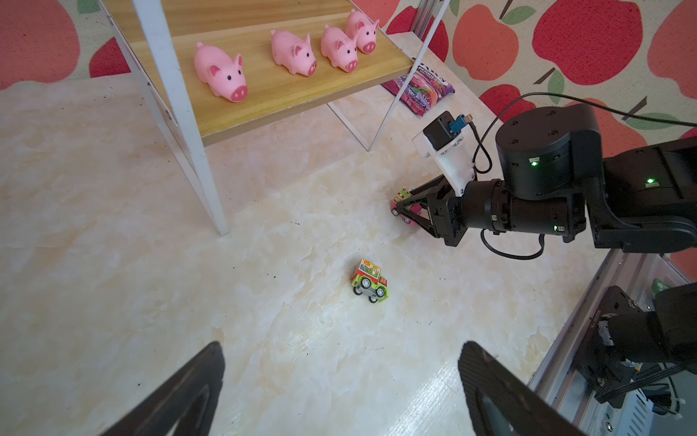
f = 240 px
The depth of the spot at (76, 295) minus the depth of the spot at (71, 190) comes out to -4.4 cm.
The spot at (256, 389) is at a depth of 26.1 cm.
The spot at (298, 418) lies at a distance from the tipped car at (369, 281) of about 15.7 cm.
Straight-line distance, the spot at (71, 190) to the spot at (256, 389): 32.2 cm.
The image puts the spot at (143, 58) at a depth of 21.6 cm.
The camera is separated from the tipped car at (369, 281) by 31.5 cm.
